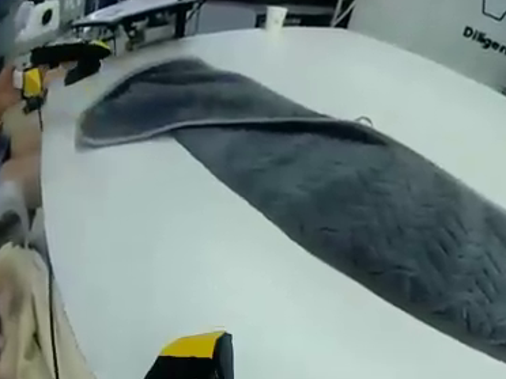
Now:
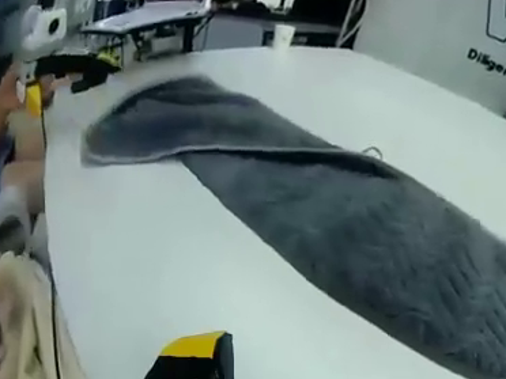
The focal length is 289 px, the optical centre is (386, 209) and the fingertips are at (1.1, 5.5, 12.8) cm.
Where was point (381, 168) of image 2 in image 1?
[370, 135]
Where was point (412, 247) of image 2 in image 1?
[400, 209]
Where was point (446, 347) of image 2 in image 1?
[433, 304]
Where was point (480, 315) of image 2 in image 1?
[469, 275]
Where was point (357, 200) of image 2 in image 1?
[345, 165]
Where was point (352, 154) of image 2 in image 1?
[343, 122]
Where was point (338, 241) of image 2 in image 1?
[324, 202]
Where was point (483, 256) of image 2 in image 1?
[472, 216]
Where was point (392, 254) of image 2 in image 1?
[377, 213]
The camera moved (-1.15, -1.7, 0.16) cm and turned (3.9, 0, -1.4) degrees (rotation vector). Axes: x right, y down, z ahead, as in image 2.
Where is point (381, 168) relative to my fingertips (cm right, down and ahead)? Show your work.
In image 1: (370, 135)
Lens distortion: too large to triangulate
Depth ≈ 32.6 cm
Right of the camera = (x - centre x) × depth / focal length = (381 - 386) × 32.6 / 289 = -0.6 cm
Down from the camera = (y - centre y) × depth / focal length = (168 - 209) × 32.6 / 289 = -4.6 cm
From the fingertips = (right, down, depth) - fingertips = (-0.6, -4.6, 32.6) - (1.1, 5.5, 12.8) = (-1.7, -10.1, 19.8) cm
Would the fingertips close on that exact spot? no
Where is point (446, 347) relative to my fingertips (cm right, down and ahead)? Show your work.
In image 1: (433, 304)
Lens distortion: too large to triangulate
Depth ≈ 18.6 cm
Right of the camera ≈ 4.3 cm
Down from the camera ≈ 9.8 cm
From the fingertips = (right, down, depth) - fingertips = (4.3, 9.8, 18.6) - (1.1, 5.5, 12.8) = (3.2, 4.3, 5.8) cm
Would the fingertips close on that exact spot? no
